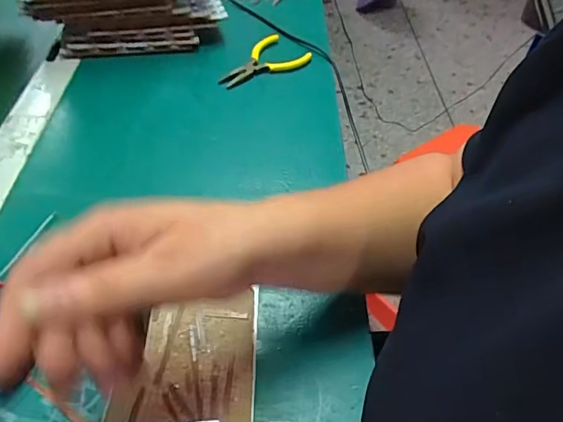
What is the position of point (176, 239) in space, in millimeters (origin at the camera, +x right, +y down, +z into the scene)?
(-47, 13, 218)

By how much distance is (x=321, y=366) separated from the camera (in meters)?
0.33

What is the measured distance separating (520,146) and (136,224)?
179 millimetres

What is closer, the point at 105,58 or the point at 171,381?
the point at 171,381

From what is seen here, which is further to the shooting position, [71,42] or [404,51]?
[404,51]

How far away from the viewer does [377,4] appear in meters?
2.69

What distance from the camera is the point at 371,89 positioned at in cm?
212.0

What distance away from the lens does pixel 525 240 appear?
0.18 m

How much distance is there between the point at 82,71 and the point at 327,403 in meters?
0.46

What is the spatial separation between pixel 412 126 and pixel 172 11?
1506mm

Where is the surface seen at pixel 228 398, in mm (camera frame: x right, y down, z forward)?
(-33, 120, 306)

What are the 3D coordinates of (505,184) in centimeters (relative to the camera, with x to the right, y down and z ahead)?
(9.7, -1.1, 20.0)

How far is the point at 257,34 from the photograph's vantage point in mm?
661

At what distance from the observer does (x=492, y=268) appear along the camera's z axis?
181mm

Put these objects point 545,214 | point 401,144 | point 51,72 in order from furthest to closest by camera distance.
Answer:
point 401,144
point 51,72
point 545,214

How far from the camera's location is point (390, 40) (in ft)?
7.94

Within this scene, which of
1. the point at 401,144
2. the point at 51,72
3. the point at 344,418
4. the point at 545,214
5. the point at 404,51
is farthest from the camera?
the point at 404,51

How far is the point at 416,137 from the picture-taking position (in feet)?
6.26

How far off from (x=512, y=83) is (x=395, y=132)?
1.71 m

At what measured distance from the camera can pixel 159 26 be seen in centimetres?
59.0

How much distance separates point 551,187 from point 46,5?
1.841 feet

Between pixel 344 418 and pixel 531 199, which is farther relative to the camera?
pixel 344 418

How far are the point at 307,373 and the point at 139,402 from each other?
0.11 metres
